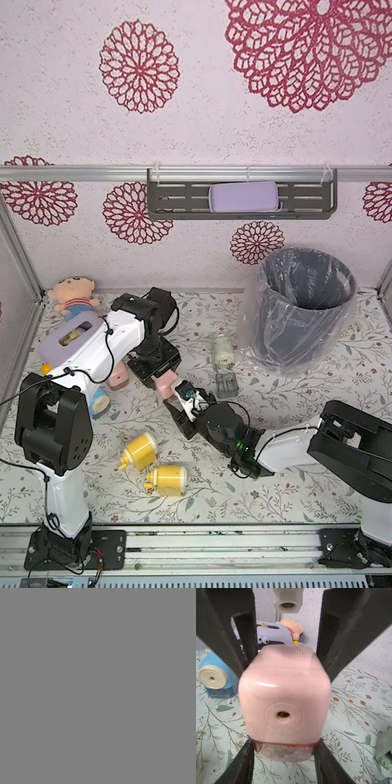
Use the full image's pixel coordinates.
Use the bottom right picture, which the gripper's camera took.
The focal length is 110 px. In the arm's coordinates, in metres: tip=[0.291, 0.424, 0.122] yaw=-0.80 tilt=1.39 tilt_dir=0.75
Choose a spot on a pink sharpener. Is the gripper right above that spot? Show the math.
Pink sharpener: pixel (284, 698)
Going straight down, the gripper lands at: (285, 746)
Error right in the picture ≈ -0.005 m
Error up in the picture ≈ -0.006 m, after correcting for the viewing angle (in raw pixels, the point is above the landing spot)
Picture right, in the arm's axes = (cos(yaw), sin(yaw)) = (cos(-0.80), sin(-0.80)) = (0.697, -0.717)
Picture up, in the arm's axes = (-sin(yaw), cos(yaw)) = (0.717, 0.697)
Move = error right × picture right + error up × picture up = -0.005 × (0.697, -0.717) + (-0.006) × (0.717, 0.697) = (-0.008, -0.001) m
Target = tip + move = (0.291, 0.424) + (-0.008, -0.001) = (0.283, 0.423) m
Length of the move = √((-0.008)² + (-0.001)²) = 0.008 m
Lined up (within 0.02 m)? 0.008 < 0.02, so yes
